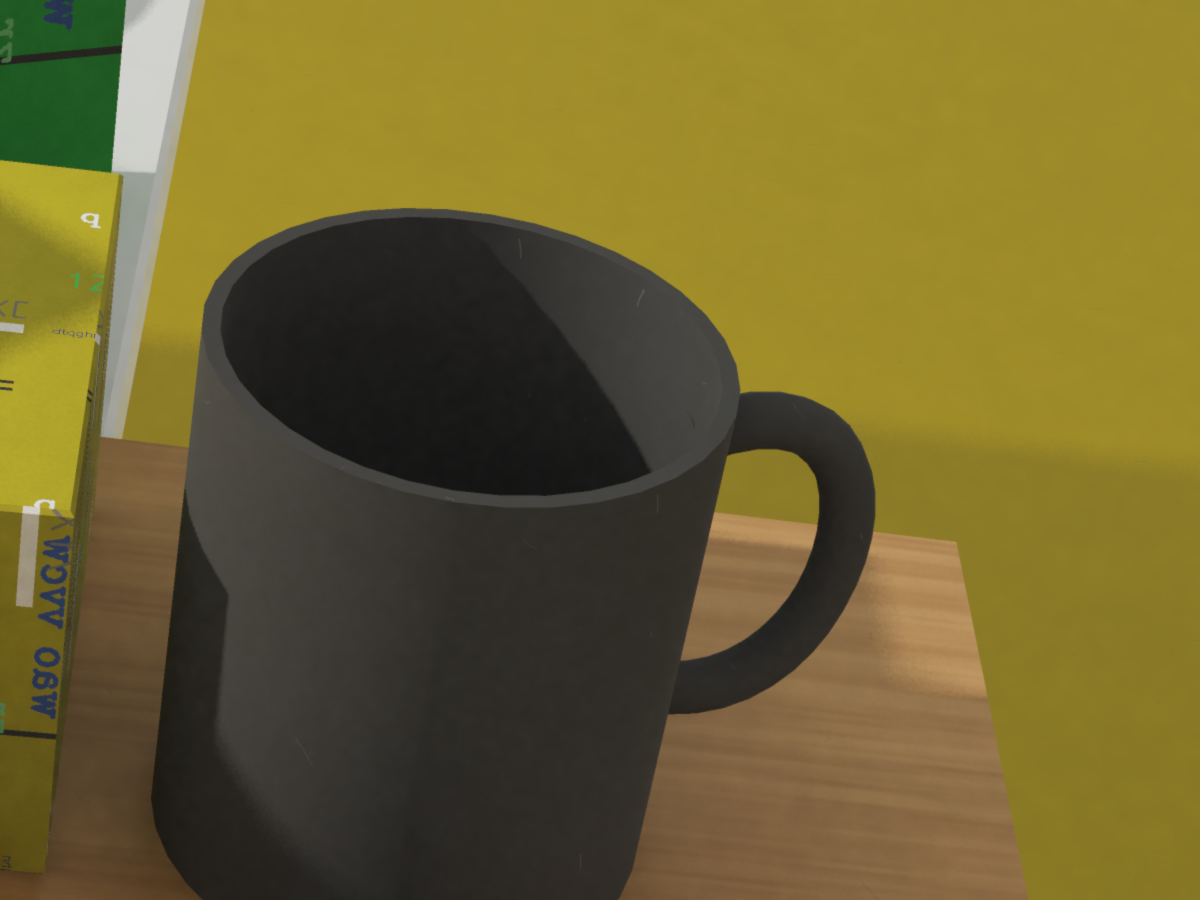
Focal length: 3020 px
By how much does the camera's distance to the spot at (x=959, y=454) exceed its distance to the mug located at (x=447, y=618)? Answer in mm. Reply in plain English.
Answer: Looks like 1692 mm.
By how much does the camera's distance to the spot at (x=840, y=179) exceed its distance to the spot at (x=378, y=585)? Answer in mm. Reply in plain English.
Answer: Looks like 2008 mm.
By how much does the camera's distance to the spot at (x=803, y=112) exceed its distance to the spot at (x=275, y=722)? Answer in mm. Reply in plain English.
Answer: Looks like 2074 mm.
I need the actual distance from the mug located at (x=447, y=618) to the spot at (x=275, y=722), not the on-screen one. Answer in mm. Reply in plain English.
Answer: Straight line: 39 mm.
